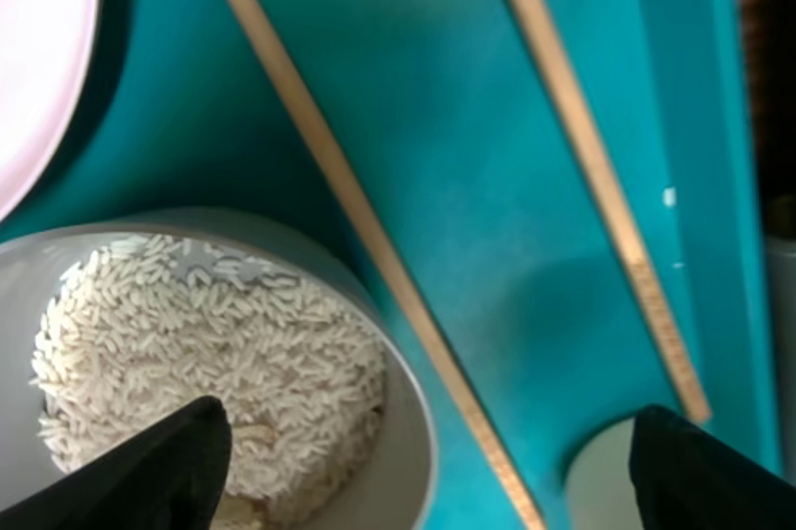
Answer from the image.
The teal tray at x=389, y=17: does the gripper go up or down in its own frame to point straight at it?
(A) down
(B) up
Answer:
(B)
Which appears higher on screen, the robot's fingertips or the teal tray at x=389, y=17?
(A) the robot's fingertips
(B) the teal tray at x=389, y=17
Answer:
(B)
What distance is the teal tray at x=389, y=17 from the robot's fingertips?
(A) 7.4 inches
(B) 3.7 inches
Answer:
(B)
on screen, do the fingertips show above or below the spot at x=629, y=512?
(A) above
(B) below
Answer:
(A)
